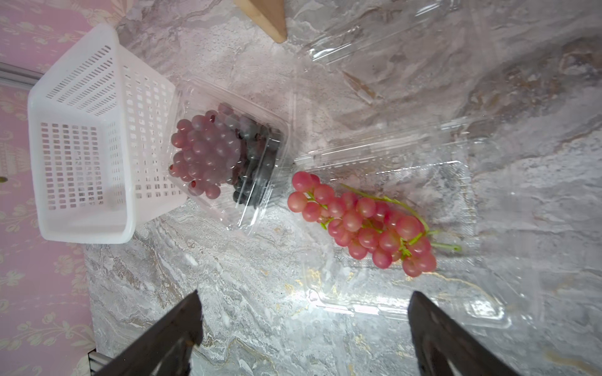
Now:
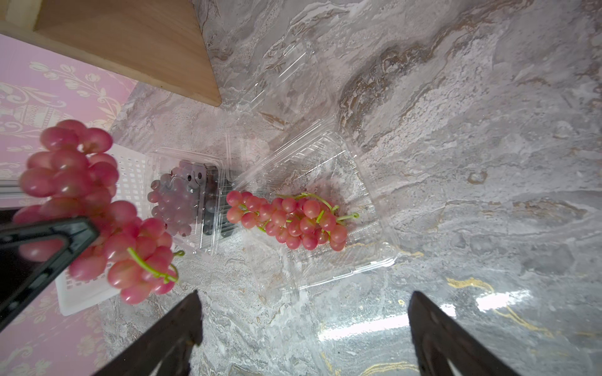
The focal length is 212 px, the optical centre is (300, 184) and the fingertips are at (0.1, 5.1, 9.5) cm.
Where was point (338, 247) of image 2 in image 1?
[414, 273]
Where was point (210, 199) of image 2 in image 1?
[260, 167]
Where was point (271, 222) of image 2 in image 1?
[337, 221]
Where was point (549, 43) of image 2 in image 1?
out of view
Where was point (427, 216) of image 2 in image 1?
[547, 275]
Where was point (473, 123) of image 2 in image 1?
out of view
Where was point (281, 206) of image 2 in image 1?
[356, 206]
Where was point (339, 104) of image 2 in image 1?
[469, 95]
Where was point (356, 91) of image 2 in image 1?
[503, 86]
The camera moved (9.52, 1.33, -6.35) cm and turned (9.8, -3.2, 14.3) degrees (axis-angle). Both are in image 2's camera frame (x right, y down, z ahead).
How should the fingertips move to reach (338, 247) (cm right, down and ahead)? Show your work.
Match in image 1: (414, 273)
Lens distortion: small
Corrected for the turn = (414, 273) rotated by (-9.8, 3.2, -14.3) degrees = (466, 286)
Shift in x = 466 - 338 = 128 px
Pixels from centre = 466 - 300 = 166 px
Depth = (focal length * move right - pixels from centre * move ahead) / shift = (212 * 9.52 - 166 * (-6.35)) / 128 = (2018.24 - (-1054.1)) / 128 = 3072.34 / 128 = 24.0 cm
Right of the camera ~ 4.3 cm
Down from the camera ~ 6.6 cm
From the fingertips = (right, down, depth) - fingertips = (4.3, 6.6, 24.0) - (0.1, 5.1, 9.5) = (4.2, 1.5, 14.5) cm
Would closing now pinch that exact spot? no
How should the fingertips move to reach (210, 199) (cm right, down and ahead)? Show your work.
Match in image 1: (260, 167)
Lens distortion: small
Corrected for the turn = (260, 167) rotated by (-9.8, 3.2, -14.3) degrees = (273, 212)
Shift in x = 273 - 210 = 63 px
Pixels from centre = 273 - 300 = -27 px
Depth = (focal length * move right - pixels from centre * move ahead) / shift = (212 * 9.52 - (-27) * (-6.35)) / 63 = (2018.24 - 171.45) / 63 = 1846.79 / 63 = 29.3 cm
Right of the camera ~ -12.6 cm
Down from the camera ~ 1.9 cm
From the fingertips = (right, down, depth) - fingertips = (-12.6, 1.9, 29.3) - (0.1, 5.1, 9.5) = (-12.7, -3.2, 19.8) cm
Would closing now pinch that exact spot? no
